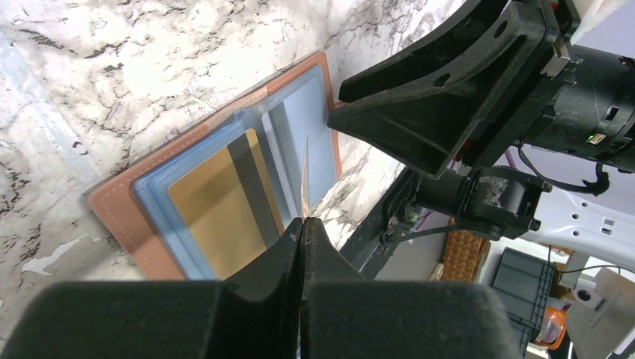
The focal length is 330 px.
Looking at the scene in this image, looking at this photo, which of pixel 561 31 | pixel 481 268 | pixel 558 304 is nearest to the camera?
pixel 561 31

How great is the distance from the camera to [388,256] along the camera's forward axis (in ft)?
1.516

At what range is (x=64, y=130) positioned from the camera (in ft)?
0.368

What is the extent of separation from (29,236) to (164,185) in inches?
1.86

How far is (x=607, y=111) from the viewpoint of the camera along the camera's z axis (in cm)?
16.0

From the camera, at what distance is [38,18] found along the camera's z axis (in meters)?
0.099

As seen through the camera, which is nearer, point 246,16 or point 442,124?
point 246,16

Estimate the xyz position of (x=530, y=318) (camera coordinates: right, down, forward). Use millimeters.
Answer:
(1464, 939, 2240)

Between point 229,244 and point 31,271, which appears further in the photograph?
point 229,244

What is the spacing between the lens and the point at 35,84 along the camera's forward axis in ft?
0.336

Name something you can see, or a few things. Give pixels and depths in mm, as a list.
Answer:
- grey-blue card [303, 120]: 208 mm
- gold card [213, 213]: 164 mm

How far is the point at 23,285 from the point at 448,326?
14.7 centimetres

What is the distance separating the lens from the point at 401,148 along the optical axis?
21.2 centimetres

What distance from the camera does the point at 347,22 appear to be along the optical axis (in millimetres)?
229

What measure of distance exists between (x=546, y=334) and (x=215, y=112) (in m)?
2.808

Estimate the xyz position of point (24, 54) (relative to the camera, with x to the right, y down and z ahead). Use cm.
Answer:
(-9.1, -4.0, 9.8)

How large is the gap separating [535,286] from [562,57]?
2756 millimetres

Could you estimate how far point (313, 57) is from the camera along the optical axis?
205 mm
